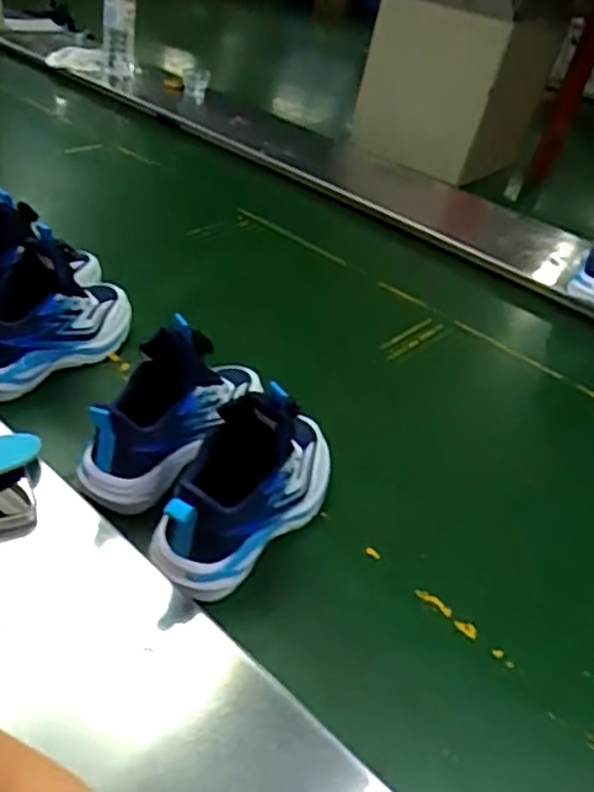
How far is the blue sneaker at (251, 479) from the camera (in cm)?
59.5
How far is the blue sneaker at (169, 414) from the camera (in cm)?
65.4
